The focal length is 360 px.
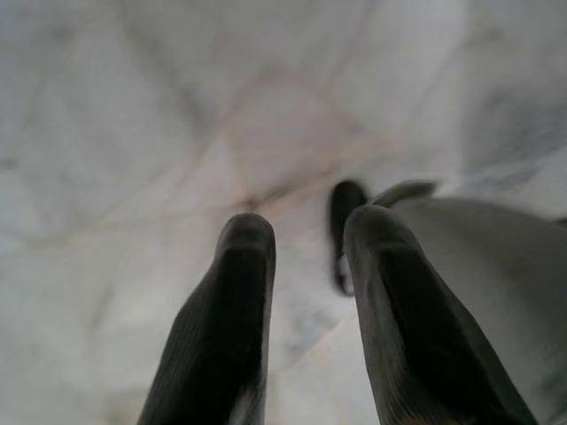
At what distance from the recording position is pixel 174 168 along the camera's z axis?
63.7 cm

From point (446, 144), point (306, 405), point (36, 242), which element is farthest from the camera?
point (36, 242)

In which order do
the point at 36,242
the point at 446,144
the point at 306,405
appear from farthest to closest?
the point at 36,242 → the point at 306,405 → the point at 446,144

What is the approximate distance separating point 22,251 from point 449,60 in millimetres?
903

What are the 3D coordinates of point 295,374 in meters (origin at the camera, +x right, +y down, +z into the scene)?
(0.017, 0.300, 0.668)

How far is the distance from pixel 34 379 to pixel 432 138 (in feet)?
3.157

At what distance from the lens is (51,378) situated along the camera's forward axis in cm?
78.9

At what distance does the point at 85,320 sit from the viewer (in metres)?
0.739

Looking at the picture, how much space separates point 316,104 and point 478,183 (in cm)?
30.2

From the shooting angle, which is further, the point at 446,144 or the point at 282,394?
the point at 282,394

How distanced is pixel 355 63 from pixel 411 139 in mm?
156

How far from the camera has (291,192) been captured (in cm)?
62.6

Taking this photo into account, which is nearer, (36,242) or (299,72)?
(299,72)

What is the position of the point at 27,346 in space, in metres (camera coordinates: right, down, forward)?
(-0.570, 0.296, 0.789)

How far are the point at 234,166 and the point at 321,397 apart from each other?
1.492 feet

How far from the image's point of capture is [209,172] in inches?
24.90

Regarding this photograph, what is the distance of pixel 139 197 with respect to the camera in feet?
2.138

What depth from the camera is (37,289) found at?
0.762m

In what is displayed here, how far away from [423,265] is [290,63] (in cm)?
59.2

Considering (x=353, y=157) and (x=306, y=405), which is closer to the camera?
(x=353, y=157)

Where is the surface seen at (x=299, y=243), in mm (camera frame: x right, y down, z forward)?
(22, 55, 637)

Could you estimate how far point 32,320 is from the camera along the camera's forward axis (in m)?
0.777

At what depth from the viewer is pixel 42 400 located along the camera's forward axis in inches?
31.51
